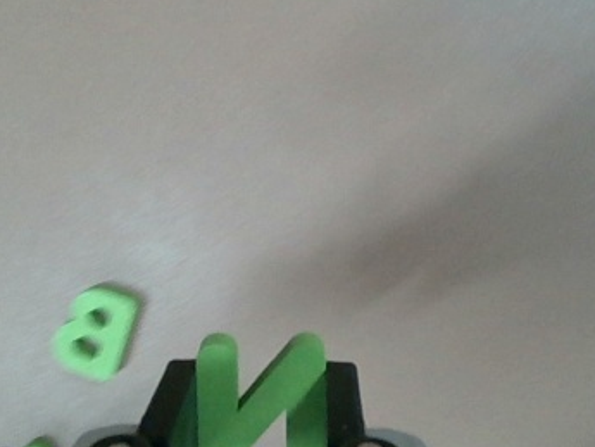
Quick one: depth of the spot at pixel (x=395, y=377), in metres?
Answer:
0.244
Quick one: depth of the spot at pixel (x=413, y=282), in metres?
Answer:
0.241
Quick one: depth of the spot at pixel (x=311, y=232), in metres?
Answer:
0.242
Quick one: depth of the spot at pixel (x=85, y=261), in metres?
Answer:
0.248
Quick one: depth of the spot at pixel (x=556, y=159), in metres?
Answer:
0.233
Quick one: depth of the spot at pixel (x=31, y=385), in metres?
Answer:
0.254
